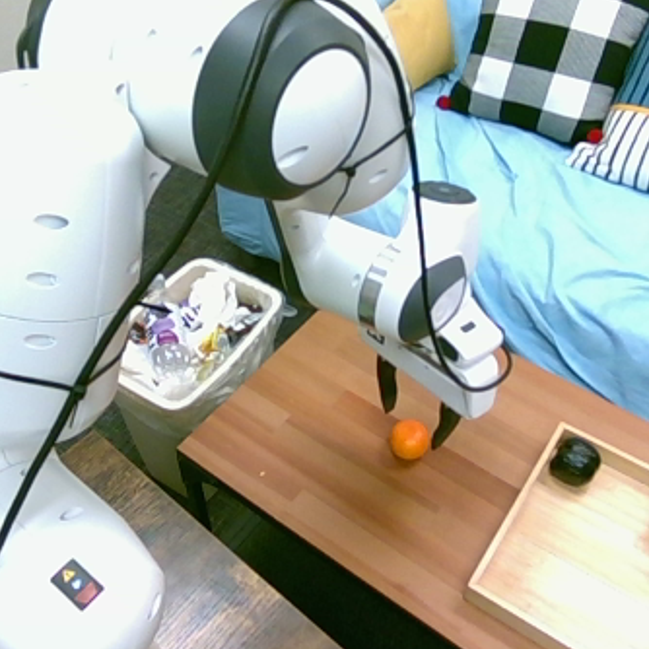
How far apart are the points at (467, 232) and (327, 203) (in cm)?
25.1
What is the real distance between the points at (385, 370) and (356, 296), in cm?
25.3
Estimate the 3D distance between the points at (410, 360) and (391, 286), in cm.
21.0
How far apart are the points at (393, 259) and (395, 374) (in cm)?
27.5
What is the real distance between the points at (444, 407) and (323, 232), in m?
0.28
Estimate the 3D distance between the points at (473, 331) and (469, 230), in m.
0.12
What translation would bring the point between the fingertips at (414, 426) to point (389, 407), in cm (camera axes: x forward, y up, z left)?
1.6, 2.4, 3.1
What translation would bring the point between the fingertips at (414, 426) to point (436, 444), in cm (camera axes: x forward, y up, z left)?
-4.3, -1.6, -2.0
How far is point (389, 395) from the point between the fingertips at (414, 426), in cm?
5.2
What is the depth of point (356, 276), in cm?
76.1
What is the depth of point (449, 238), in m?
0.77
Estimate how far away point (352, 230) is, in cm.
79.4
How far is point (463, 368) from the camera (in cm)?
84.5
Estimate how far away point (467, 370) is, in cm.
84.4
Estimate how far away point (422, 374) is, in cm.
92.0
